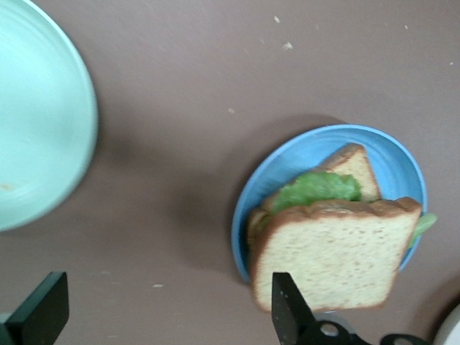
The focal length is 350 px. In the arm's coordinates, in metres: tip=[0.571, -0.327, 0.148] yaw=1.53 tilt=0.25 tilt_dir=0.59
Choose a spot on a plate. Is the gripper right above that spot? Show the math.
Plate: at (0, 103)
Going straight down, the gripper lands at: (155, 168)
Offset right in the image ≈ -0.122 m
Offset up in the image ≈ 0.065 m
Image right, in the arm's axes = (cos(yaw), sin(yaw)) = (cos(1.53), sin(1.53)) = (0.041, 0.999)
Image up, in the arm's axes = (-sin(yaw), cos(yaw)) = (-0.999, 0.041)
Move = offset right × image right + offset up × image up = -0.122 × (0.041, 0.999) + 0.065 × (-0.999, 0.041) = (-0.070, -0.119) m
New position = tip + move = (0.571, -0.327) + (-0.070, -0.119) = (0.501, -0.446) m
Distance to move = √((-0.070)² + (-0.119)²) = 0.138 m
Lined up (within 0.02 m)? 0.138 ≥ 0.02, so no
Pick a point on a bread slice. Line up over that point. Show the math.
Bread slice: at (341, 249)
Going straight down, the gripper lands at: (155, 168)
Offset right in the image ≈ 0.150 m
Offset up in the image ≈ -0.059 m
Image right, in the arm's axes = (cos(yaw), sin(yaw)) = (cos(1.53), sin(1.53)) = (0.041, 0.999)
Image up, in the arm's axes = (-sin(yaw), cos(yaw)) = (-0.999, 0.041)
Move = offset right × image right + offset up × image up = 0.150 × (0.041, 0.999) + (-0.059) × (-0.999, 0.041) = (0.065, 0.147) m
New position = tip + move = (0.571, -0.327) + (0.065, 0.147) = (0.636, -0.180) m
Distance to move = √(0.065² + 0.147²) = 0.161 m
Lined up to begin with (within 0.02 m)? 0.161 ≥ 0.02, so no
